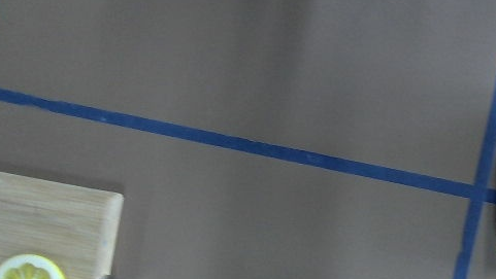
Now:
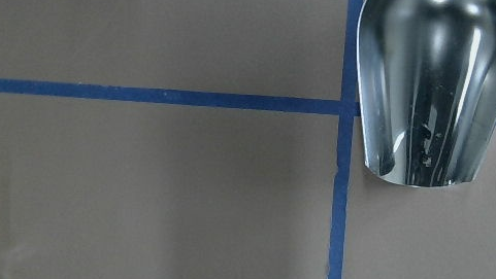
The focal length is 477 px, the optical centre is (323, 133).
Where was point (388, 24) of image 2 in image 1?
out of view
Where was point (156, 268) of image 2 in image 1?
out of view
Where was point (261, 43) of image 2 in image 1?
[405, 121]
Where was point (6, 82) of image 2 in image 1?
[159, 123]
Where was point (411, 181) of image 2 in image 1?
out of view
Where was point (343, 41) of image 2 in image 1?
[483, 130]
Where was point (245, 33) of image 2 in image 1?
[391, 110]
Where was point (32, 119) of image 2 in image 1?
[178, 161]
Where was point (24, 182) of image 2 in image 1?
[161, 219]
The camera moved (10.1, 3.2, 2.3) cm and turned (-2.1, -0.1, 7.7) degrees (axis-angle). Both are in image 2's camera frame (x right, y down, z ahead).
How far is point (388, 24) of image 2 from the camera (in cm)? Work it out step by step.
Same point in image 1: out of view, so can't triangulate
Depth ≈ 29.1 cm
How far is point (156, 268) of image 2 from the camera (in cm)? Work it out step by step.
Same point in image 1: out of view, so can't triangulate
Depth ≈ 33.6 cm
